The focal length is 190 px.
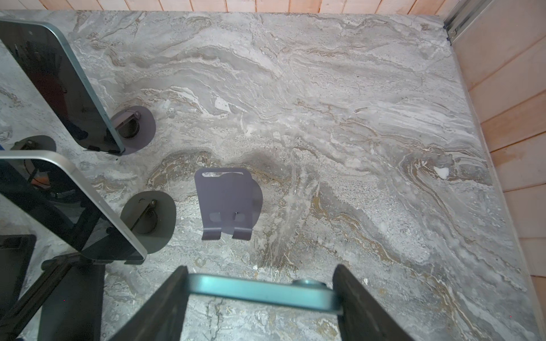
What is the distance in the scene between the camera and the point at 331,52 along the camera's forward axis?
364 mm

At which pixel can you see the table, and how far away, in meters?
(354,118), 0.320 meters

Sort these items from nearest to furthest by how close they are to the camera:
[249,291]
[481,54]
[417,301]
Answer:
[249,291] → [417,301] → [481,54]

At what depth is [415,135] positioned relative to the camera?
1.012ft

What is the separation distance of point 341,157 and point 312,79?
14.6 cm

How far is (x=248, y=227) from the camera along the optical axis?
226mm

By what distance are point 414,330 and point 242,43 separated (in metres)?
0.49

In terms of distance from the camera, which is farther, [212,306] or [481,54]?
[481,54]

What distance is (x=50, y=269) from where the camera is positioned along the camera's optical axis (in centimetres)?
23.0

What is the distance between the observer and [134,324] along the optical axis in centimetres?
6.2

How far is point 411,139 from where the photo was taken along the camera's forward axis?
12.06 inches

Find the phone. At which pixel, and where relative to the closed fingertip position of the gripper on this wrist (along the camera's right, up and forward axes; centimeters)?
(235, 288), offset (-1.1, 0.4, -1.6)

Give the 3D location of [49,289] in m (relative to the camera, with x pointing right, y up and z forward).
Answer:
(-0.238, -0.127, 0.213)

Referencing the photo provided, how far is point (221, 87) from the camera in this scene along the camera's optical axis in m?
0.34

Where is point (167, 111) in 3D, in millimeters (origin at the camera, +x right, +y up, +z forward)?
(-164, 92, 333)

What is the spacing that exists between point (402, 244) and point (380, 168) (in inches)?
4.04

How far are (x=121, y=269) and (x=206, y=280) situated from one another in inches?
10.17

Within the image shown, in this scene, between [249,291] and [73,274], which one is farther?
[73,274]

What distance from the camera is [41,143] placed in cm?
32.0
